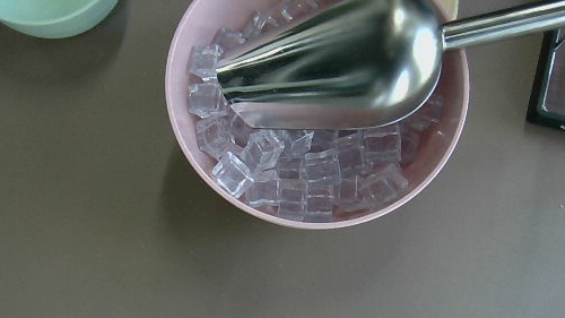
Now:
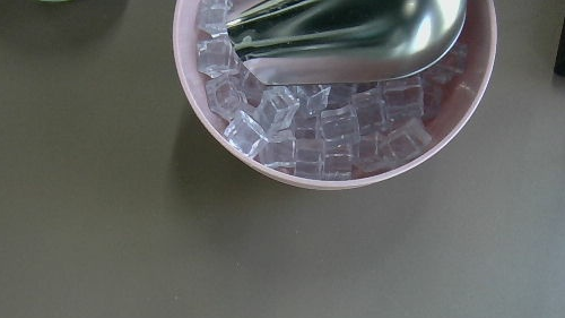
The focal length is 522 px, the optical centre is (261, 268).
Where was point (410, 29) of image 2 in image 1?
[389, 82]
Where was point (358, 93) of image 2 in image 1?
[340, 137]
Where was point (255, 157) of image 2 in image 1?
[241, 196]
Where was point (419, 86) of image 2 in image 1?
[397, 133]
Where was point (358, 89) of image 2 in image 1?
[340, 135]
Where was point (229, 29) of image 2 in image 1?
[219, 75]
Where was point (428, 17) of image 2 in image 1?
[406, 71]
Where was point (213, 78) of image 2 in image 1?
[202, 119]
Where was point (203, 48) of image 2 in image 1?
[194, 90]
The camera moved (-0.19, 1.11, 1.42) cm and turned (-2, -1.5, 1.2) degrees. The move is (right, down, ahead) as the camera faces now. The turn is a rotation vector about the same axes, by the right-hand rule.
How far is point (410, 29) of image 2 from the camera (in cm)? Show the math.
Match in image 1: (389, 82)
Lens distortion: small
Without the rotation = (389, 82) rotated by (2, 1.5, -1.2) degrees = (401, 57)
Parallax in y = 57 − 29 = 28 px
Pixels from centre = 57 − 268 = -211 px
Depth = (focal length × move down − pixels from centre × move ahead) / parallax = (522 × 1.11 − (-211) × 1.42) / 28 = (579.42 − (-299.62)) / 28 = 879.04 / 28 = 31.4 cm
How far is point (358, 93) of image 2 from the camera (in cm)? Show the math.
Match in image 1: (340, 137)
Lens distortion: small
Without the rotation = (340, 137) rotated by (2, 1.5, -1.2) degrees = (352, 115)
Parallax in y = 115 − 93 = 22 px
Pixels from centre = 115 − 268 = -153 px
Depth = (focal length × move down − pixels from centre × move ahead) / parallax = (522 × 1.11 − (-153) × 1.42) / 22 = (579.42 − (-217.26)) / 22 = 796.68 / 22 = 36.2 cm
